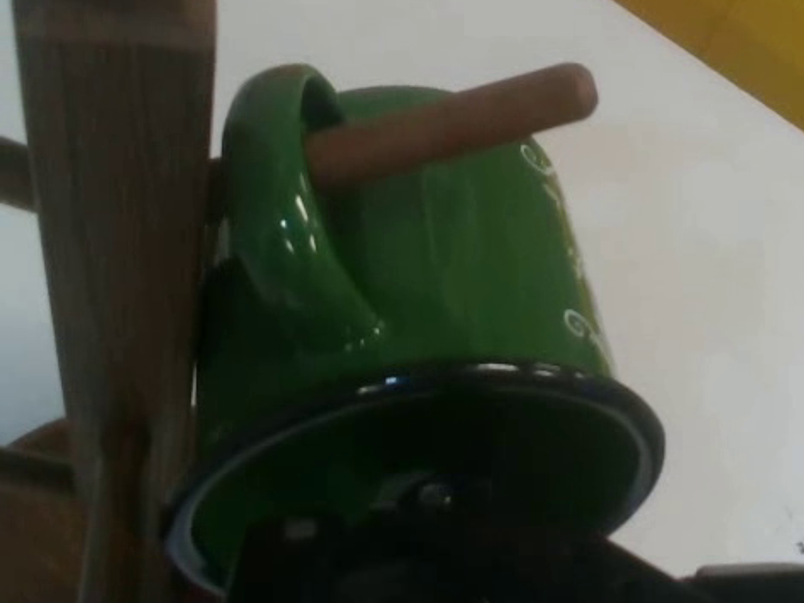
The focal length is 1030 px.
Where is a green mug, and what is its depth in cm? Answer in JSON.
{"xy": [403, 342], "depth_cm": 16.4}
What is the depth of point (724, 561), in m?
0.451
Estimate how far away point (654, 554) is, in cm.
44.1
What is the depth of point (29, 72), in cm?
12.5
